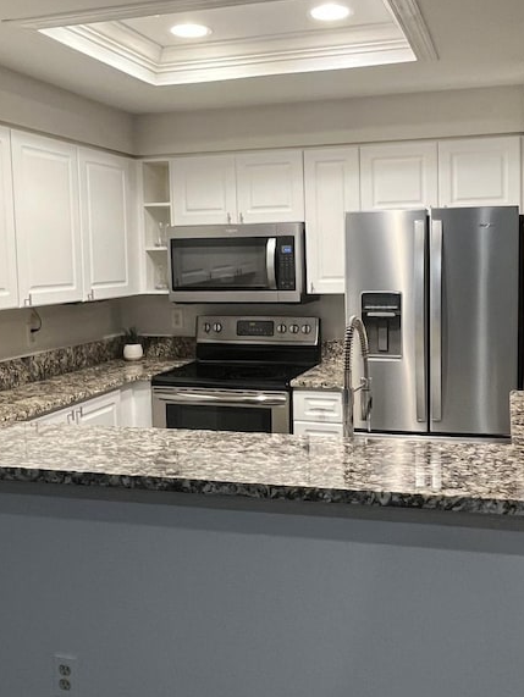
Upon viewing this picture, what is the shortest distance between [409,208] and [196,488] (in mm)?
2638

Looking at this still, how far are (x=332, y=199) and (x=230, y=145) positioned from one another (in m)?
0.67

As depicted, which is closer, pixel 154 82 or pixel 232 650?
pixel 232 650

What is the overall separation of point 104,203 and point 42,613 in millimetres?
2599

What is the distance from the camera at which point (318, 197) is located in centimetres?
398

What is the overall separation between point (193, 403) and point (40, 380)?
789 millimetres

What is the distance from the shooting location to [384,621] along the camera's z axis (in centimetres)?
160

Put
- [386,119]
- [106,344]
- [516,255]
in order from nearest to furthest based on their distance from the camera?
[516,255]
[386,119]
[106,344]

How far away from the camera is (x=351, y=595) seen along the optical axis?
5.29ft

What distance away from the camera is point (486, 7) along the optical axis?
2.40 meters

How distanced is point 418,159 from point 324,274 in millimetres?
783

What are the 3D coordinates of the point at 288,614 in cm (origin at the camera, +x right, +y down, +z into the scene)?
(6, 59, 166)

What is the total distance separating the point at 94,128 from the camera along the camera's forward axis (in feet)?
12.7

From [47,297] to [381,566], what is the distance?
243 cm

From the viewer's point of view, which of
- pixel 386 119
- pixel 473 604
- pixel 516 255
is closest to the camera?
pixel 473 604

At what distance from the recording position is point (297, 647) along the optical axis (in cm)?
167

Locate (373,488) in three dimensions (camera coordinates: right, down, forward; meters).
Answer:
(0.22, 0.28, 1.48)

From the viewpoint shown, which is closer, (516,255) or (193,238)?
(516,255)

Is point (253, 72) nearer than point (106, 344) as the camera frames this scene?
Yes

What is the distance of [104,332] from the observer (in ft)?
15.0

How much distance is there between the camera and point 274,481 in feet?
5.10

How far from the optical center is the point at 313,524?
1.62 meters

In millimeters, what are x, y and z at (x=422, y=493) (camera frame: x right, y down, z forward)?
(315, 285, 1451)
